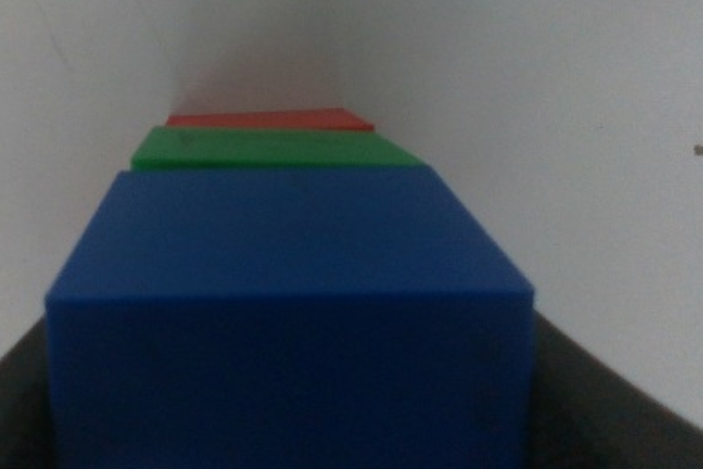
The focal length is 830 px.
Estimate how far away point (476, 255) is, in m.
0.109
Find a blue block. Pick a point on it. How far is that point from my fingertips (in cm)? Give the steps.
Where the fingertips would meet: at (282, 357), depth: about 11.9 cm
Blue block: at (290, 305), depth: about 9.5 cm
Ahead = object depth - fingertip depth = 9.5 - 11.9 = -2.4 cm
Right of the fingertips: about 0.0 cm
Down from the fingertips: about -1.2 cm
Total distance = sqrt(ahead^2 + right^2 + down^2) = sqrt((-2.4)^2 + 0.0^2 + (-1.2)^2) = 2.7 cm
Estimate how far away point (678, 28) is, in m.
0.239
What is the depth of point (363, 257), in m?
0.108
